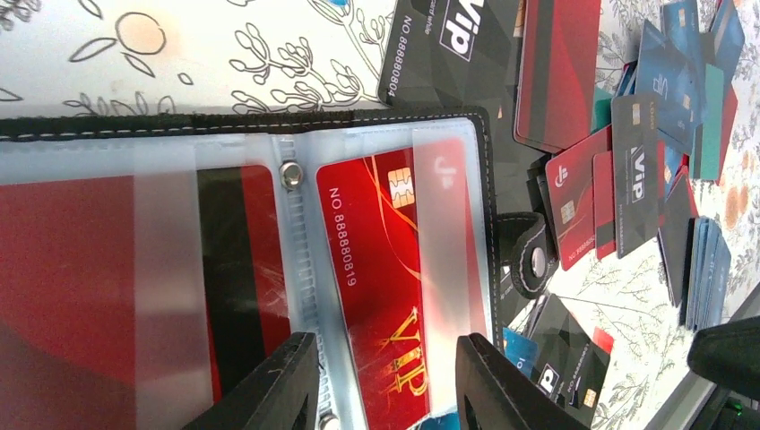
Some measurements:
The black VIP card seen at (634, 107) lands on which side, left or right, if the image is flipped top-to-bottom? right
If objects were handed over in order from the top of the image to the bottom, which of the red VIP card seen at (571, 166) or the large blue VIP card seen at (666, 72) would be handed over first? the large blue VIP card
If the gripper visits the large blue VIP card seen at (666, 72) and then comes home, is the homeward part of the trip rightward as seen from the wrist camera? no
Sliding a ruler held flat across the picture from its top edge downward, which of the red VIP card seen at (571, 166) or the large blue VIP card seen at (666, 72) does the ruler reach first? the large blue VIP card
